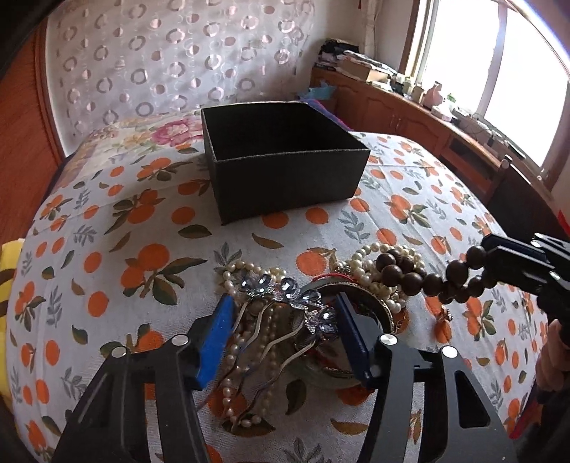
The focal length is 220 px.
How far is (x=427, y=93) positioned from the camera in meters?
1.036

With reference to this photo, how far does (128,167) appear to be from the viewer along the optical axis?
0.209m

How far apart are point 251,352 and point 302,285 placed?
57 mm

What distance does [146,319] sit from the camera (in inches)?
4.48

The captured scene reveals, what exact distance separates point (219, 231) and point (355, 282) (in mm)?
106

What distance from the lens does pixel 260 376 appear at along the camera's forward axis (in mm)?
104

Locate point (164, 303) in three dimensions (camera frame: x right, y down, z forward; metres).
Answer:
(-0.078, 0.040, 0.123)

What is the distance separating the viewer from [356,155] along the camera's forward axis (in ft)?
0.529

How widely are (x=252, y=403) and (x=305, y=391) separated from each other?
0.031 meters

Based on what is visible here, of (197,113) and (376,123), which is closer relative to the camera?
(197,113)

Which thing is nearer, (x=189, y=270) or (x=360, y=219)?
(x=189, y=270)

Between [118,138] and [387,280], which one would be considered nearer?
[387,280]

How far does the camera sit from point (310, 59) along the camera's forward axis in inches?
61.84

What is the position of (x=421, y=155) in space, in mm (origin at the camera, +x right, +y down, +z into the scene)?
(255, -162, 329)

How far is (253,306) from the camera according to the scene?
4.73 inches

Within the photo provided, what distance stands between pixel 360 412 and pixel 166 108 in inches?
84.31

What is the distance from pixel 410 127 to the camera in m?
1.096
